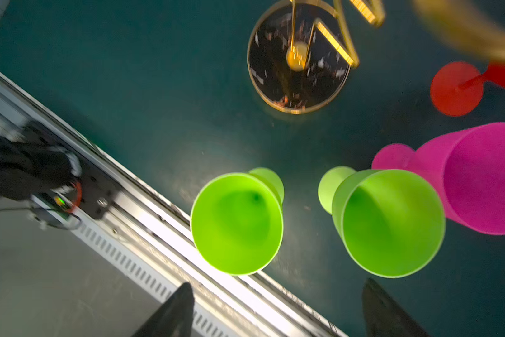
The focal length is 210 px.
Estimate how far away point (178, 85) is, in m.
0.35
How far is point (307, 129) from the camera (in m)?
0.34
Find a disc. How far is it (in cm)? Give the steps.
Pixel: (455, 100)
Endpoints: (430, 88), (483, 88)
Size in pixels = 483 - 430 = 53 px
True size ~ 7.6 cm
Depth = focal length * true size / size in pixels = 210 * 7.6 / 53 = 30.1 cm
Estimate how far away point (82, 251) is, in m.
0.37
